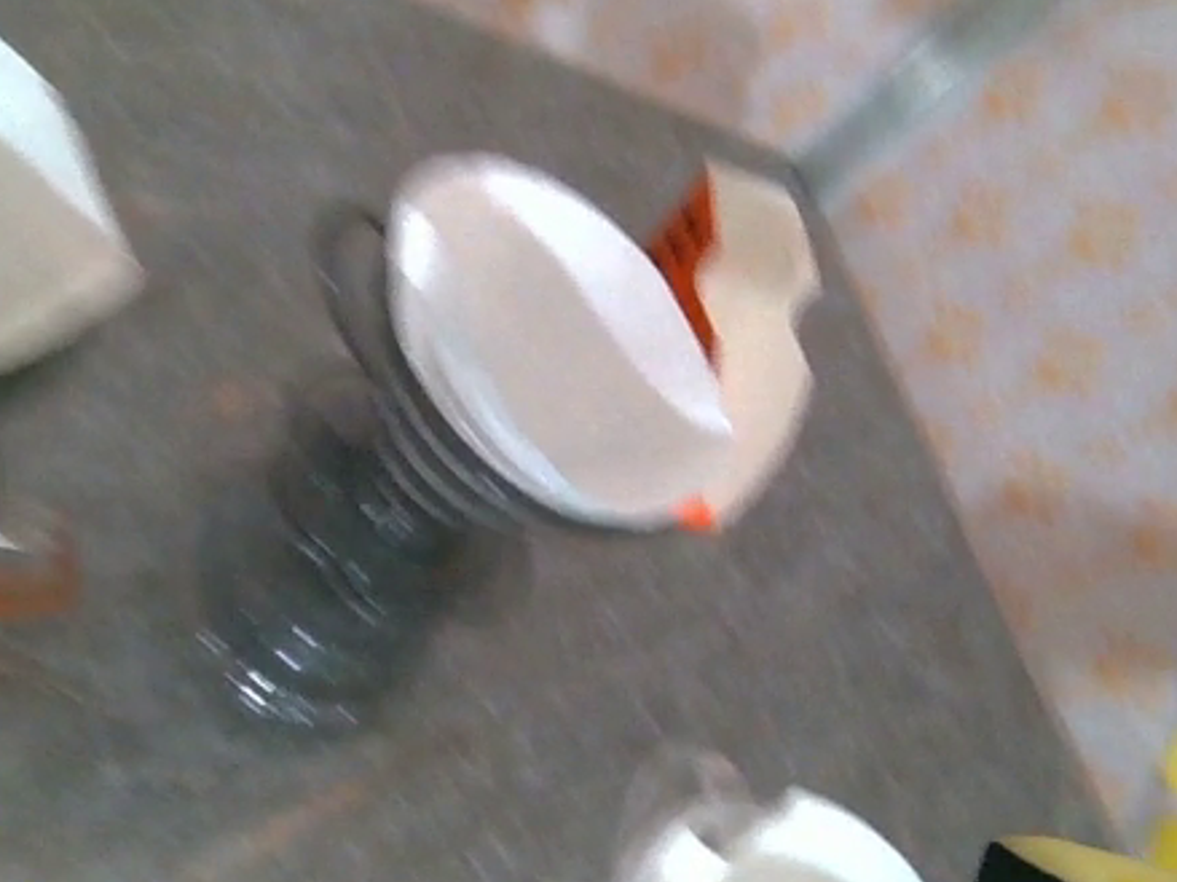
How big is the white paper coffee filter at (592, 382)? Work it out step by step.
Physical size ≈ 10.7 cm
Opposite edges: (401, 190), (698, 488)
Size in the image = sqrt((698 - 401)^2 + (488 - 190)^2) = 421 px
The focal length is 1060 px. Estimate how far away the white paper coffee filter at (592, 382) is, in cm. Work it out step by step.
Depth = focal length * physical size / size in the image = 1060 * 10.7 / 421 = 26.9 cm
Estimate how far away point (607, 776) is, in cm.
45.8
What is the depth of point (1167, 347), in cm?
70.9
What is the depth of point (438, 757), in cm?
41.4
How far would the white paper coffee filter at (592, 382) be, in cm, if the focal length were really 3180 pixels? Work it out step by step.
Depth = focal length * physical size / size in the image = 3180 * 10.7 / 421 = 80.8 cm
